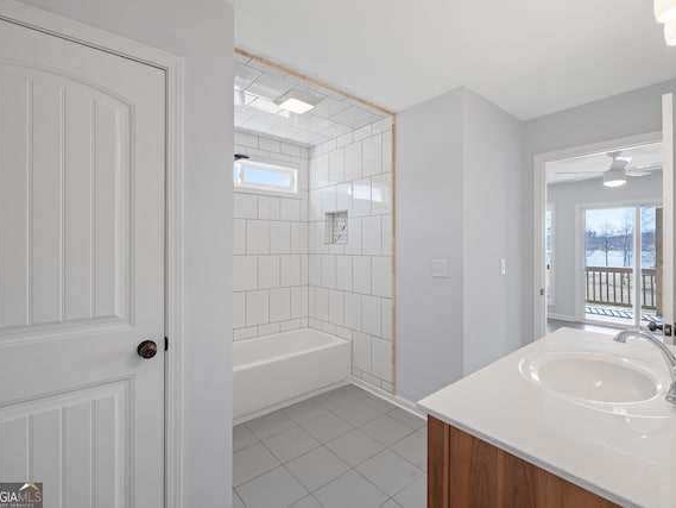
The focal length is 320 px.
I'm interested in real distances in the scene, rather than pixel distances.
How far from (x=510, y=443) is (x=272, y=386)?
2142 millimetres

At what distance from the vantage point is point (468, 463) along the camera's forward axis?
0.84m

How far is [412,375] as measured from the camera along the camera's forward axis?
2.55 meters

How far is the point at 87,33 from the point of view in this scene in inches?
45.8

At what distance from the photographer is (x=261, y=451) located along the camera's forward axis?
6.89 feet

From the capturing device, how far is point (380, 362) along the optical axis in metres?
2.84

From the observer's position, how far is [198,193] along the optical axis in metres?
1.42

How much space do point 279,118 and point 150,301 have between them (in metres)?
2.07

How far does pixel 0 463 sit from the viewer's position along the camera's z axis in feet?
3.47

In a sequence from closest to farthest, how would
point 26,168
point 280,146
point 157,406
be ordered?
point 26,168 → point 157,406 → point 280,146

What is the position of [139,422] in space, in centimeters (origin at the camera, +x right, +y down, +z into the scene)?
(-76, 65, 126)

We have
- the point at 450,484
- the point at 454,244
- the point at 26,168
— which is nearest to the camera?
the point at 450,484

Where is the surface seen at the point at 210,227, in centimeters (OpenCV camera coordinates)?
(-56, -12, 145)

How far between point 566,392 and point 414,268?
4.71 ft

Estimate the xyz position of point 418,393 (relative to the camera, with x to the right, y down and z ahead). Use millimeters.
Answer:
(638, 1089, 2506)

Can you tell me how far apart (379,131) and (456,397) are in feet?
7.93

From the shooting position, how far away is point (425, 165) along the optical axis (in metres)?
2.46

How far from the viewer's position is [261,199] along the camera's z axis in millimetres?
3358

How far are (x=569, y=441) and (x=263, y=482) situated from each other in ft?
5.49

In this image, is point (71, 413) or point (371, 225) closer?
point (71, 413)

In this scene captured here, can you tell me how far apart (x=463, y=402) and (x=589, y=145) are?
8.21 ft

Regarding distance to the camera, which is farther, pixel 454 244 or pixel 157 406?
pixel 454 244

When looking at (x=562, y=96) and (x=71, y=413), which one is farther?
(x=562, y=96)
